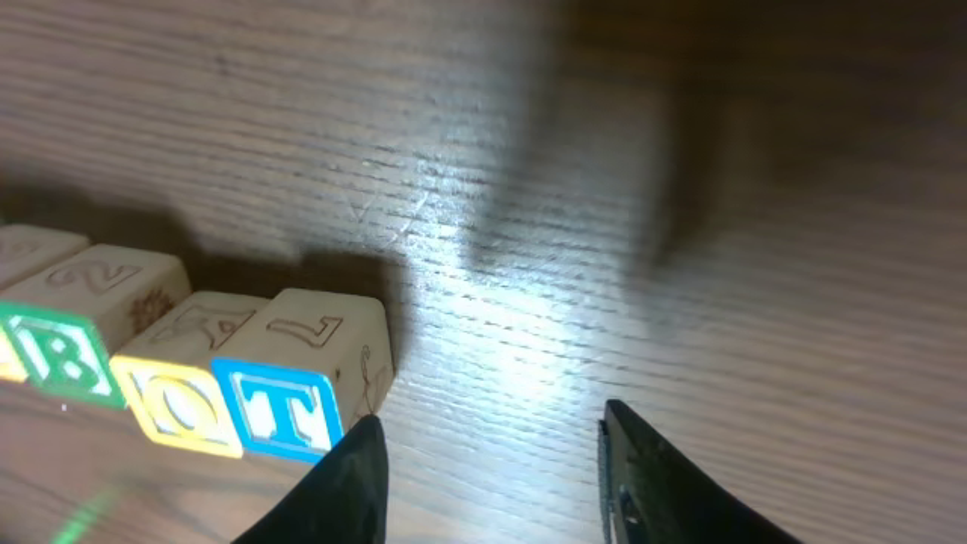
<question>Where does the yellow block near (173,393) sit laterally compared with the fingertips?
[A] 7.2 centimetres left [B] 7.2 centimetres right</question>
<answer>A</answer>
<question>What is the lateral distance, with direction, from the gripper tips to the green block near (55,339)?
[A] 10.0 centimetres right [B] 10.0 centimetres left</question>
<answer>B</answer>
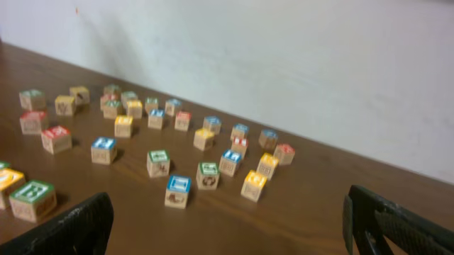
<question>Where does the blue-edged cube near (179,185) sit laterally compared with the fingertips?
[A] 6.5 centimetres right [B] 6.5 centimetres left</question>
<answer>B</answer>
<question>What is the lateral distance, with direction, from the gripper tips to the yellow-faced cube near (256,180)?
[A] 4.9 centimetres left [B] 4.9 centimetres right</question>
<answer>B</answer>
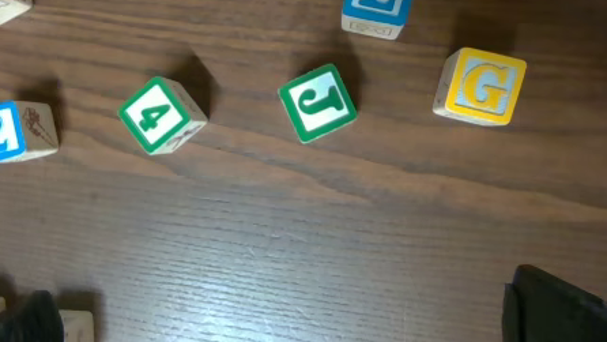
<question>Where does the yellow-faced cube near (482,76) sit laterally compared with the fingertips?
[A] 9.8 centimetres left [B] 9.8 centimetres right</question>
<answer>B</answer>
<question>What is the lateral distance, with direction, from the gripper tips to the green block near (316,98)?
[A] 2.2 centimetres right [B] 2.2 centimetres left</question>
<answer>A</answer>
